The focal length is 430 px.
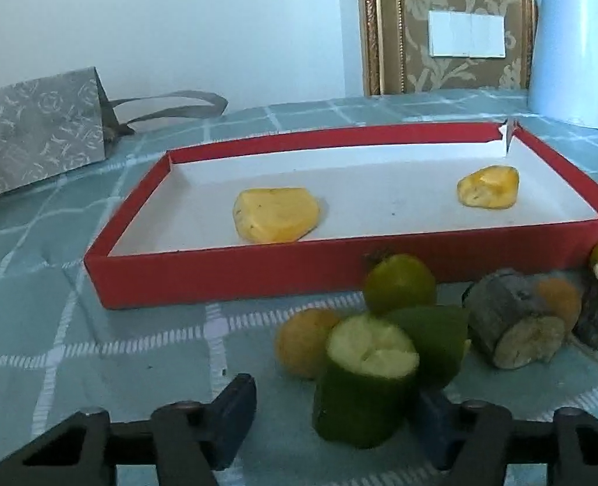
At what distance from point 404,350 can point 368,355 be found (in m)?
0.014

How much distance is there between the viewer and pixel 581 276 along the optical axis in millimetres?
212

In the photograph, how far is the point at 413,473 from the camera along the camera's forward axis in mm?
131

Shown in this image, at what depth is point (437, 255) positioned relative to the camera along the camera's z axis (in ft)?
0.705

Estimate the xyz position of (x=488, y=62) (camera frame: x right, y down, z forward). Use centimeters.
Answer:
(37.1, -37.1, 76.4)

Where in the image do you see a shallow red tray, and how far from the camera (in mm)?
(278, 273), 225 mm

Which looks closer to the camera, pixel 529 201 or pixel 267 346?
pixel 267 346

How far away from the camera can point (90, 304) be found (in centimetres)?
24.1

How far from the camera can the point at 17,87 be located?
0.418 meters

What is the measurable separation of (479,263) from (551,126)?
405 mm

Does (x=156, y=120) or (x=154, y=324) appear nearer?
(x=154, y=324)

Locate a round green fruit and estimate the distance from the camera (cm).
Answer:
(397, 285), 18.6 cm

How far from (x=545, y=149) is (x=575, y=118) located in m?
0.299

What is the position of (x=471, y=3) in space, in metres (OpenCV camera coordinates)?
(0.320, -0.471, 0.703)

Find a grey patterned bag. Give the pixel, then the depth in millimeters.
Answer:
[16, 130], 438 millimeters

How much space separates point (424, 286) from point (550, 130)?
43.5 centimetres

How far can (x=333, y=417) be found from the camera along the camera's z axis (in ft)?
0.465

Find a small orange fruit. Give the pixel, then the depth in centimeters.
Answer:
[304,343], 16.8 centimeters

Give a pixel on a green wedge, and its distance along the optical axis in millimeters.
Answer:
(438, 340), 154 millimeters

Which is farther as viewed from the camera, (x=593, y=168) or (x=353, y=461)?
(x=593, y=168)

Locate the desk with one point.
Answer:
(16, 334)

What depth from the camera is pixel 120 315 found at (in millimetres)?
229

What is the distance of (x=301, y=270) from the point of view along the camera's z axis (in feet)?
0.733
